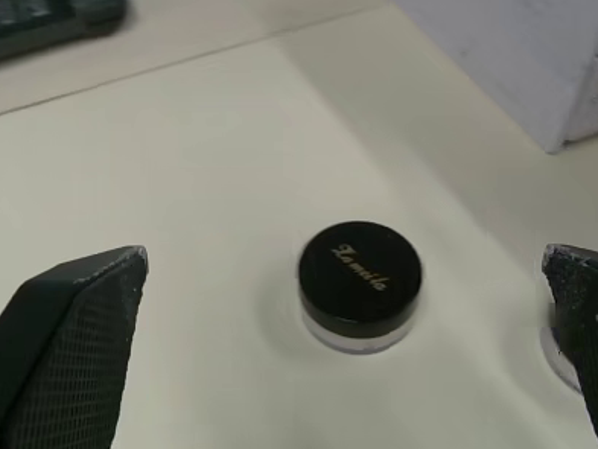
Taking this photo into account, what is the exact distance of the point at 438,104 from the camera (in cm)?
35.9

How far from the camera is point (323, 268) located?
0.257m

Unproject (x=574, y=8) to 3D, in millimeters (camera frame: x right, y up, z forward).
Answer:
(127, 100, 272)

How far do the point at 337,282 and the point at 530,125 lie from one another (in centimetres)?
15.8

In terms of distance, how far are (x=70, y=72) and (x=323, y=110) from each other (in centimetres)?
18.1

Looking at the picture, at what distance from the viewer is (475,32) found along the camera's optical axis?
1.133ft

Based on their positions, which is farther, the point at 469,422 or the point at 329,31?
the point at 329,31

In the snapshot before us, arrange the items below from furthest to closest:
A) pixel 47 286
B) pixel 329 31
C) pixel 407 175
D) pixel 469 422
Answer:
pixel 329 31, pixel 407 175, pixel 469 422, pixel 47 286

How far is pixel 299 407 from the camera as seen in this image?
0.241m

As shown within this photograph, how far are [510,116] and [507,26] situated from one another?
52 mm

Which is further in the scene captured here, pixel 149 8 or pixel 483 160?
pixel 149 8

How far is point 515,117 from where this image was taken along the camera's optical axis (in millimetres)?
340

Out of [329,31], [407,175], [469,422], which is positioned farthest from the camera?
[329,31]

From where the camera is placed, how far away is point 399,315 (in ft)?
0.806

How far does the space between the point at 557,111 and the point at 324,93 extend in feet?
0.448

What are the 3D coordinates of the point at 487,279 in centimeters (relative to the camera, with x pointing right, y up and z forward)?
(8.6, -2.5, 27.6)

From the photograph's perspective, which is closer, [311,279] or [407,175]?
[311,279]

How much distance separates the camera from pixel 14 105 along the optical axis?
38.7 centimetres

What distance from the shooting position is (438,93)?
1.199 ft

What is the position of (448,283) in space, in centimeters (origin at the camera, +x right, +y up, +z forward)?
(6.8, -2.7, 27.6)

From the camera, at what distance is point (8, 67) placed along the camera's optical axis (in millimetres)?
409

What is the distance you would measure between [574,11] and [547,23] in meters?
0.019

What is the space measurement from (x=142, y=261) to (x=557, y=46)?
261 mm
